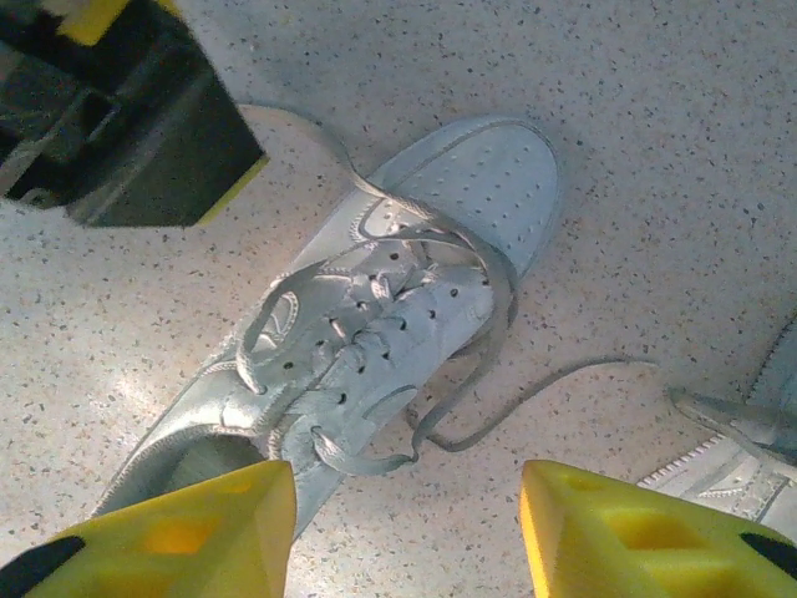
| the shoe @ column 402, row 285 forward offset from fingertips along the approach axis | 112 mm. |
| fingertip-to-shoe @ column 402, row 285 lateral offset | 1 mm left. |
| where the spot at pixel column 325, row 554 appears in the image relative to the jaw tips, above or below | Below. |
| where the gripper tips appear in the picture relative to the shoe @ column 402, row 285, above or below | Below. |
